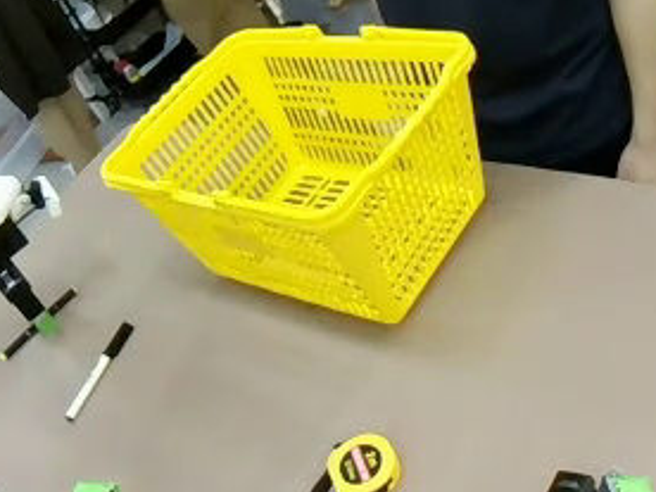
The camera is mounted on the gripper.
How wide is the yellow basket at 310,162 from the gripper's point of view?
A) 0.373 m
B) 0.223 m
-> A
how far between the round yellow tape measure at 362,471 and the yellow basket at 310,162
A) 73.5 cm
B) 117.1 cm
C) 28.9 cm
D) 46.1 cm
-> D
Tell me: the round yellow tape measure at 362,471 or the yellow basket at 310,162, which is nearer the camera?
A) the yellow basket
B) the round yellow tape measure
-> B
